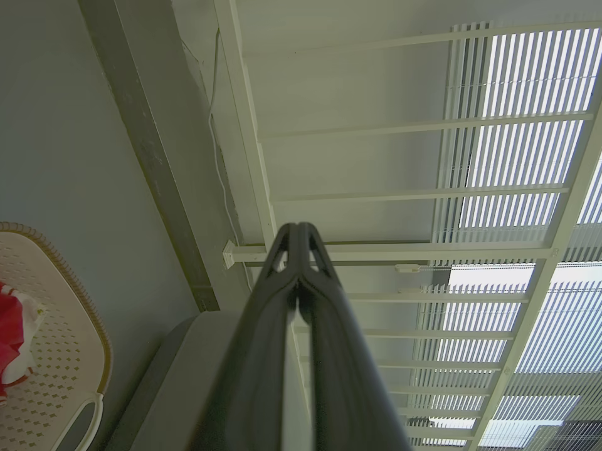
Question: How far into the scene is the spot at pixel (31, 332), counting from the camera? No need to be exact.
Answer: The range from the camera to the spot at pixel (31, 332) is 40 centimetres.

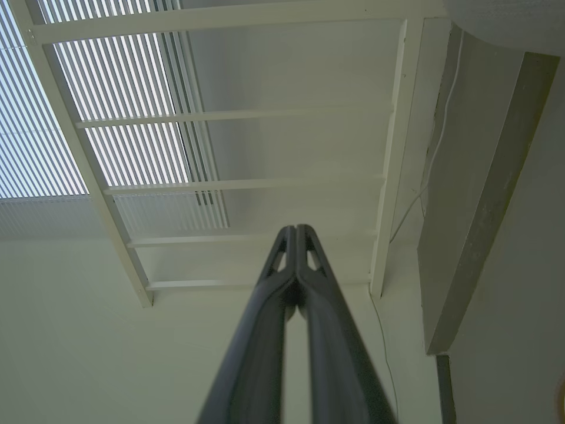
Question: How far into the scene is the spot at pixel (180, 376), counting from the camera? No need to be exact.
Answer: The range from the camera to the spot at pixel (180, 376) is 100 centimetres.

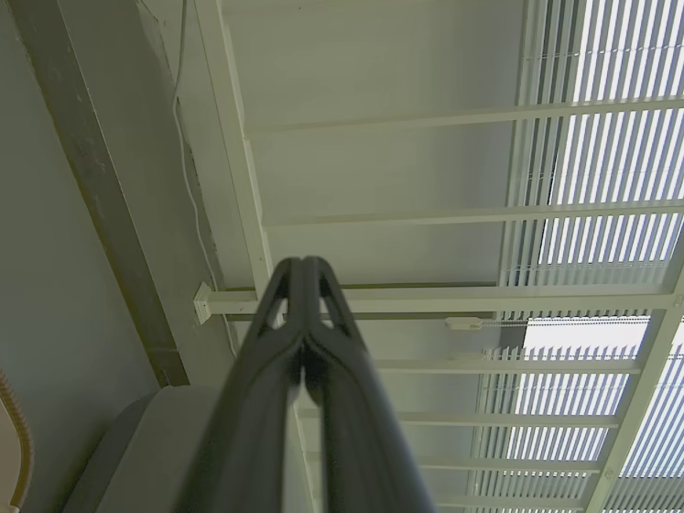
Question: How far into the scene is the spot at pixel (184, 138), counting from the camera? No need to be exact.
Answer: The range from the camera to the spot at pixel (184, 138) is 96 centimetres.

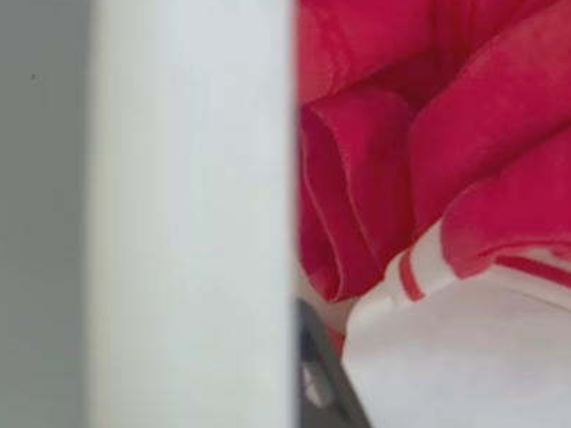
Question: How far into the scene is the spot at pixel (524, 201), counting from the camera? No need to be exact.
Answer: The range from the camera to the spot at pixel (524, 201) is 15 centimetres.

